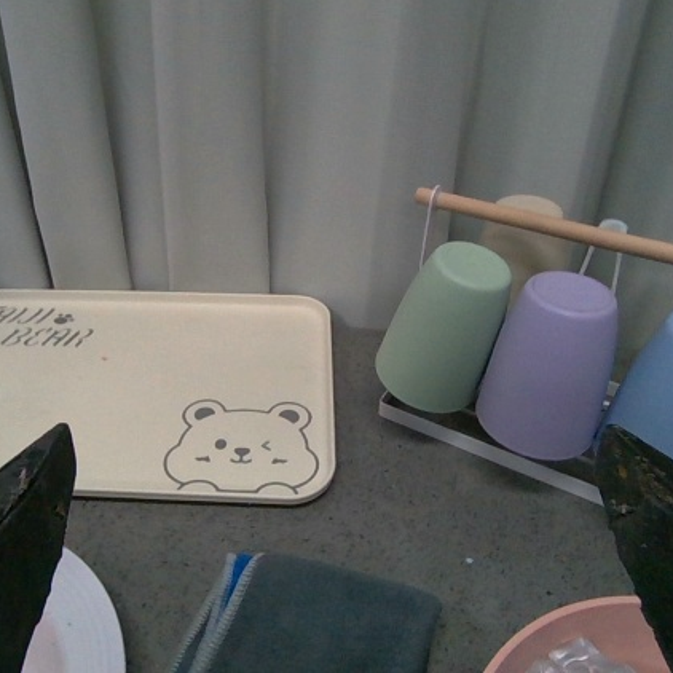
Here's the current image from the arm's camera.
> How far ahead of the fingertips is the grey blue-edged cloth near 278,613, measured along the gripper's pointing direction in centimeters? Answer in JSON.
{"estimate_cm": 14.5}
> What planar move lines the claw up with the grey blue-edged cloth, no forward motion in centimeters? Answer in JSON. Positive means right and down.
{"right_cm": -0.4, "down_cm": 26.5}
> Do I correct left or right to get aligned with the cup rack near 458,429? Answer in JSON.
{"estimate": "right"}
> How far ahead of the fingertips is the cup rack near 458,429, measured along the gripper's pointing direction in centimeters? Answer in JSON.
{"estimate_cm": 29.5}
